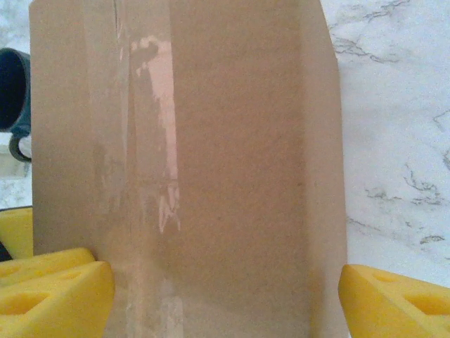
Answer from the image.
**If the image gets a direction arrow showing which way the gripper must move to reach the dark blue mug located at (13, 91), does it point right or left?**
Left

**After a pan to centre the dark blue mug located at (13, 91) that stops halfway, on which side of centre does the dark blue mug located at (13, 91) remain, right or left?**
Left

